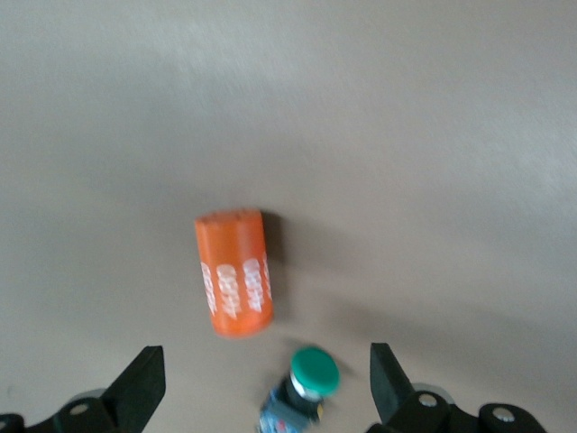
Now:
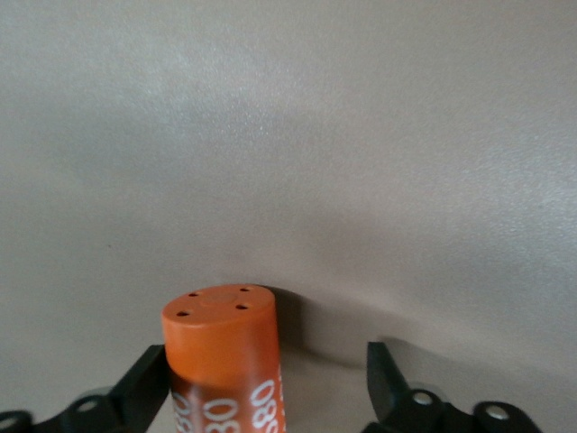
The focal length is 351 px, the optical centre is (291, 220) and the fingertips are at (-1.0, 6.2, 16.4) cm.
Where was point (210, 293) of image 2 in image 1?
[222, 212]
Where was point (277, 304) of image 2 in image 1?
[266, 219]
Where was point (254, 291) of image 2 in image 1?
[249, 211]
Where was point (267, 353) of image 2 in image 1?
[255, 244]
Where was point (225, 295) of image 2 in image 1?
[233, 211]
